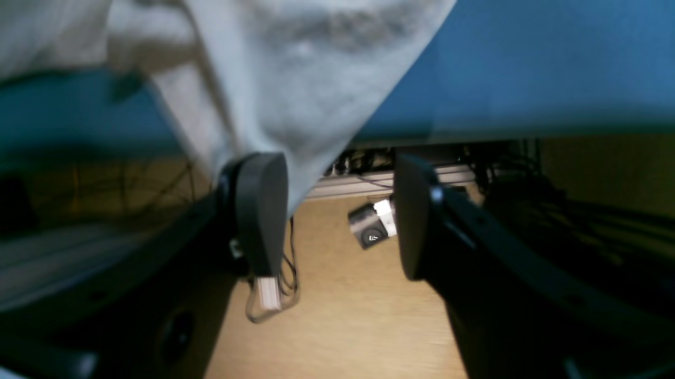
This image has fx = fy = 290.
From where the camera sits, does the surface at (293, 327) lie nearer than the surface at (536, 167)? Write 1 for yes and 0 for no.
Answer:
0
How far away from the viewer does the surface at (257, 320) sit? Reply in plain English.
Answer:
1025 millimeters.
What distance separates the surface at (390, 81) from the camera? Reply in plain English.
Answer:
It's roughly 186 millimeters from the lens.
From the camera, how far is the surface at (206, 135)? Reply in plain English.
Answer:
Close to 196 millimeters.
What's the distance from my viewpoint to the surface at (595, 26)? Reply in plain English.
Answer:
Roughly 177 millimeters.
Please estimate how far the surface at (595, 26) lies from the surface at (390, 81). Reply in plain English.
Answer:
Around 131 millimeters.
